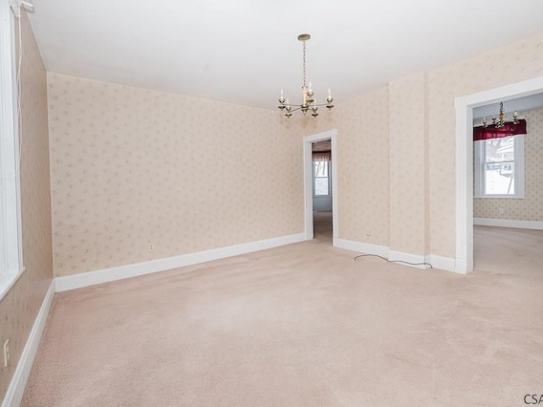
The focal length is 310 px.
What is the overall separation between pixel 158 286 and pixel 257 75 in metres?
2.99

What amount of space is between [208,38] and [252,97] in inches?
78.9

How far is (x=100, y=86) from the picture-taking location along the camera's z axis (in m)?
4.11

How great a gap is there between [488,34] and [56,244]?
541 centimetres

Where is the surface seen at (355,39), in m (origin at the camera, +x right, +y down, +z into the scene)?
(0.86, -1.68, 3.11)

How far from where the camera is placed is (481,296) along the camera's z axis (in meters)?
3.12

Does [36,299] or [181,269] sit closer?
[36,299]

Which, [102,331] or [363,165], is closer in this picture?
[102,331]

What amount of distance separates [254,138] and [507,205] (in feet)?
22.0

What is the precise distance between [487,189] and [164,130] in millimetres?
8187

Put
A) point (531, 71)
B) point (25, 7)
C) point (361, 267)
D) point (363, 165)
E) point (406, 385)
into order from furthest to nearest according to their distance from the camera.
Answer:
point (363, 165) → point (361, 267) → point (531, 71) → point (25, 7) → point (406, 385)

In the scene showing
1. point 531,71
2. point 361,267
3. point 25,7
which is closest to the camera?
point 25,7

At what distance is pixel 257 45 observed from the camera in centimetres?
322

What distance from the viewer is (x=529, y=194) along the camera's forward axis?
721cm

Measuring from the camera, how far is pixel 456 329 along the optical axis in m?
2.44

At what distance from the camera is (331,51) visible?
3371mm

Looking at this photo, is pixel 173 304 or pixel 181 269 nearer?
pixel 173 304

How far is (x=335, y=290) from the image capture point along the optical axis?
3.43m

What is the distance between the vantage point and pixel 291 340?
236cm

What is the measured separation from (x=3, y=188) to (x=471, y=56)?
4.78 metres

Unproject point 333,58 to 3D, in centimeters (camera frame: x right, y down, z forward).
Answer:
(73, -170, 357)

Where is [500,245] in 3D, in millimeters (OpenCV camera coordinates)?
(4225, 766, 5527)

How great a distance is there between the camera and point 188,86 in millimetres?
4407
